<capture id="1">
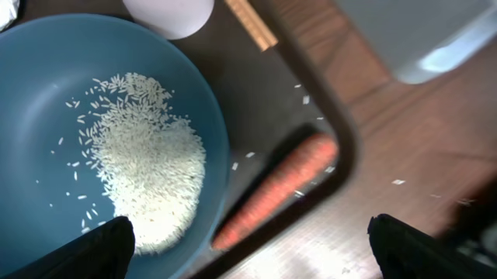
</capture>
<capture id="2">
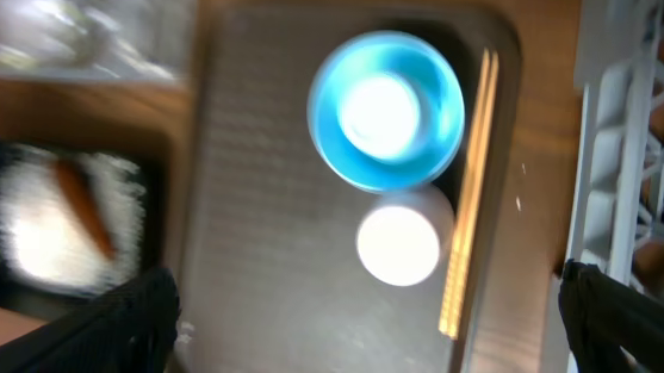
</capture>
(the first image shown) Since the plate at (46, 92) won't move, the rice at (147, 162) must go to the left in the image to meet it.
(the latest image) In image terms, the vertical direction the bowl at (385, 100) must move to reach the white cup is down.
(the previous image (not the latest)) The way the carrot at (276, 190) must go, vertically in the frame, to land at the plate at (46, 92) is up.
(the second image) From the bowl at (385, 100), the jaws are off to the left as seen in the photo.
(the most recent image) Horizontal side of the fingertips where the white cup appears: right
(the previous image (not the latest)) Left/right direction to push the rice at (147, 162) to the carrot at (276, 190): right.
